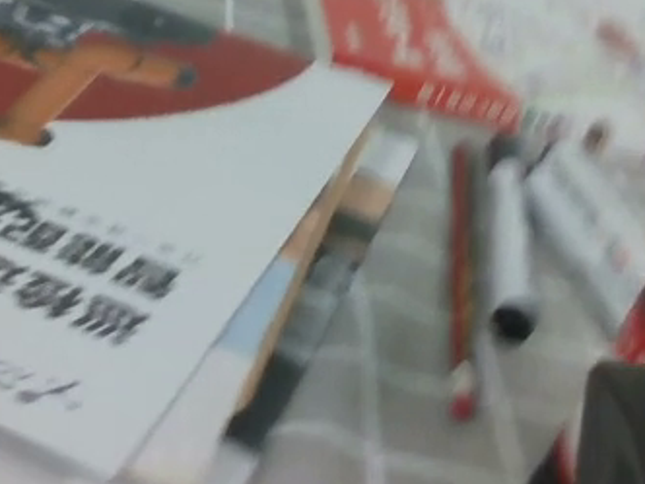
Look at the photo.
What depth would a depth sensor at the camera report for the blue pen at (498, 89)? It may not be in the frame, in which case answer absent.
absent
